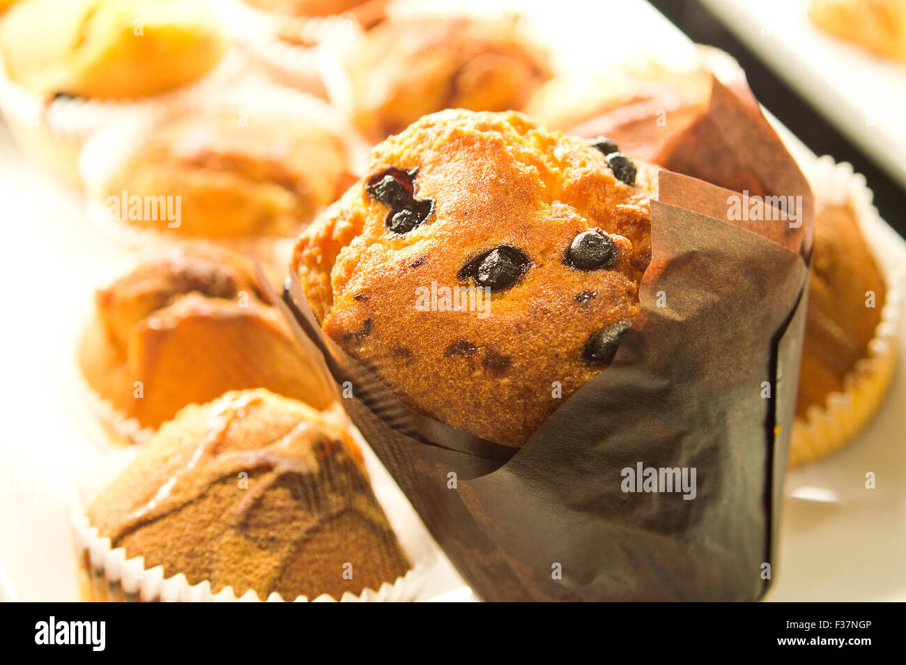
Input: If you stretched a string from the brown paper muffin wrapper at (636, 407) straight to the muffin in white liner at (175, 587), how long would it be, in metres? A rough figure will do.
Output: 0.11 metres
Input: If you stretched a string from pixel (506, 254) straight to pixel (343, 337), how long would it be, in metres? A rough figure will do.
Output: 0.03 metres
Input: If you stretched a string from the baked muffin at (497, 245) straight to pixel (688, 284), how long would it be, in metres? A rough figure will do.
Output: 0.03 metres
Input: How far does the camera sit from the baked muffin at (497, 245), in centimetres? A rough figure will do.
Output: 23 centimetres
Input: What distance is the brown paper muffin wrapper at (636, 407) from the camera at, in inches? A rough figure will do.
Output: 9 inches
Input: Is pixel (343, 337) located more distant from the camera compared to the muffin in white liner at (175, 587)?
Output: no
